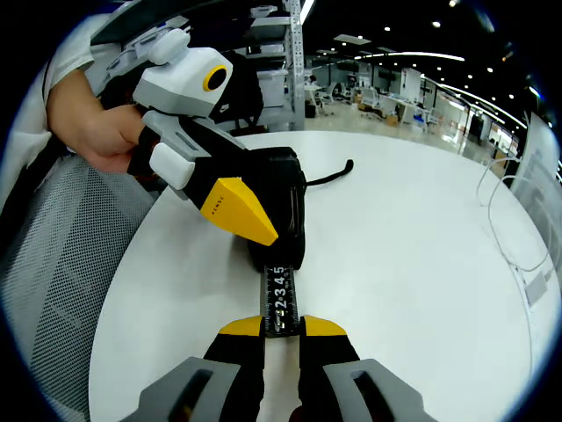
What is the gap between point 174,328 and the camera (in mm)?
117

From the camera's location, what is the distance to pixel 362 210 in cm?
21.0

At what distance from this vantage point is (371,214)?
204 millimetres

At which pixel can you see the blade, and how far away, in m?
(279, 298), 0.118 m

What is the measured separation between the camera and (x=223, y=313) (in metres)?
0.130

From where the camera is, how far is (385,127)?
9.334 ft

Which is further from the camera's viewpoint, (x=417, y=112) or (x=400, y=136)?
(x=417, y=112)

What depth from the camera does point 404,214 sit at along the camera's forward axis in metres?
0.202

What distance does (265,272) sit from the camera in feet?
0.456

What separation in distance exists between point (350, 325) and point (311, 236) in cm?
9.4

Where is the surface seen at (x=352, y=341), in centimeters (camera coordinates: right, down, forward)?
(5.0, 8.6, 11.0)

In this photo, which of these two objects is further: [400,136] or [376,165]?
[400,136]

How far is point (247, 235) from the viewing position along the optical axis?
0.114 metres

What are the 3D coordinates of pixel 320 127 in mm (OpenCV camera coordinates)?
(589, -1525, 2632)

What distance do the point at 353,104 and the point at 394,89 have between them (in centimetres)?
151.8

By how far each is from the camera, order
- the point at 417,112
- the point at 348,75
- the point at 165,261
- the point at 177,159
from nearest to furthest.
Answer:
1. the point at 177,159
2. the point at 165,261
3. the point at 417,112
4. the point at 348,75

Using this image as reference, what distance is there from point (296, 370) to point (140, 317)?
0.145 meters

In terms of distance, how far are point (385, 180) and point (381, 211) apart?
0.084 meters
